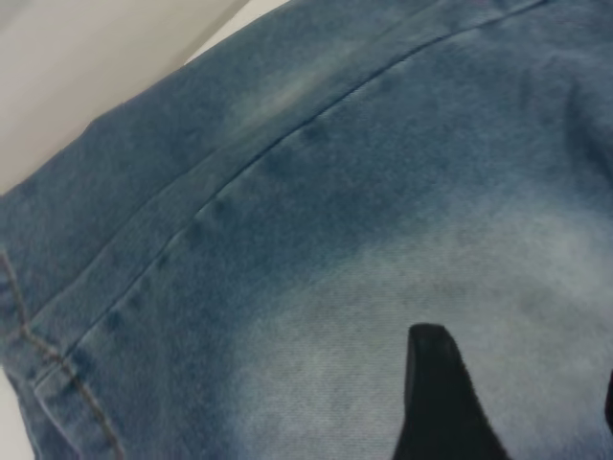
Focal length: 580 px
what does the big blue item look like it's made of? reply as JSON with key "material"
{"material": "denim"}
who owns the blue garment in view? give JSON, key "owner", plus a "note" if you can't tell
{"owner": null, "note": "can't tell from the photo"}
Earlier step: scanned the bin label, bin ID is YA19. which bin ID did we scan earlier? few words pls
Bin ID YA19
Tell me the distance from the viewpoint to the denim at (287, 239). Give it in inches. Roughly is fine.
It's roughly 10 in from the lens.
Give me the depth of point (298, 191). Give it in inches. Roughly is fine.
It's 10 in away.
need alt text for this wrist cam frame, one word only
Denim
